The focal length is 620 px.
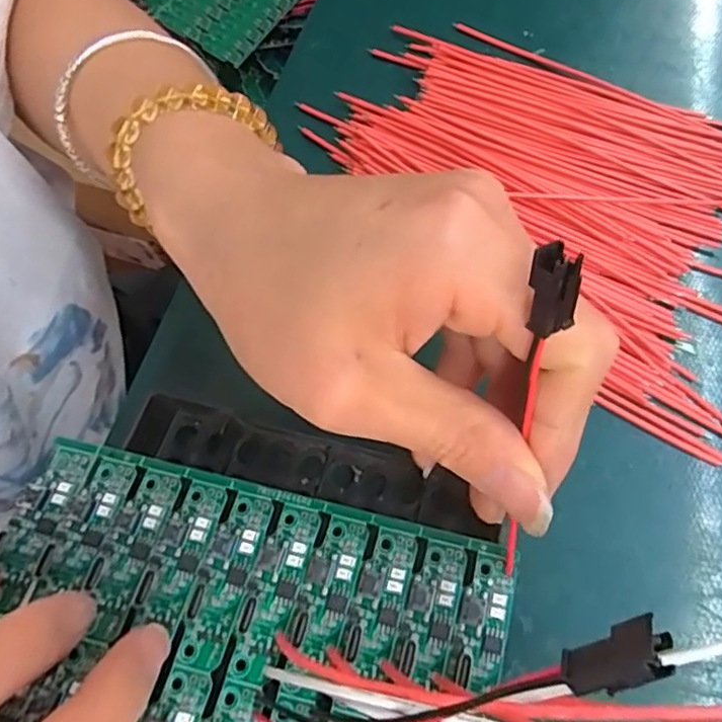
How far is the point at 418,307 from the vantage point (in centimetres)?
13.2

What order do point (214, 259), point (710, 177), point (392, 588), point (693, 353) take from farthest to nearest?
point (710, 177), point (693, 353), point (392, 588), point (214, 259)

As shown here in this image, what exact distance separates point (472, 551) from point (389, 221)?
0.101 m

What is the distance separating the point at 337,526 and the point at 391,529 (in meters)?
0.015

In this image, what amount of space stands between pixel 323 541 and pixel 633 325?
0.128m

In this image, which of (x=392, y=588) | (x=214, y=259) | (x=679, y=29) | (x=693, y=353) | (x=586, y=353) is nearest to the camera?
(x=586, y=353)

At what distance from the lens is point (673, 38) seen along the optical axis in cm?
26.8

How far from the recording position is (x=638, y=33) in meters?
0.273

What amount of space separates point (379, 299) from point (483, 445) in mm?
43

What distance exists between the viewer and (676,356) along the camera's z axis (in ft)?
0.699

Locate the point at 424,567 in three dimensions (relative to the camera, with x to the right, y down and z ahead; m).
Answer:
(0.019, 0.056, 0.181)

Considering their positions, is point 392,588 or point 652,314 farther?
point 652,314

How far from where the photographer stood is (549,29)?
27.7cm

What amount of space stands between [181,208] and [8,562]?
10.7 cm

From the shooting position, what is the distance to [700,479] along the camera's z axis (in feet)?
0.655

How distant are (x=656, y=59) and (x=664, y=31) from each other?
20 millimetres

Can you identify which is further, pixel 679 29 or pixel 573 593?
pixel 679 29

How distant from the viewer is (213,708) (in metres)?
0.177

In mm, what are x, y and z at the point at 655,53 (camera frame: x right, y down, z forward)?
(142, -149, 267)

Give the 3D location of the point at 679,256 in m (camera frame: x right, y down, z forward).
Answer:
(0.125, -0.040, 0.226)

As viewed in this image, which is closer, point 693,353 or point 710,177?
point 693,353

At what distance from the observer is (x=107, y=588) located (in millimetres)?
191

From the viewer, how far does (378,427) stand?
14.7 centimetres
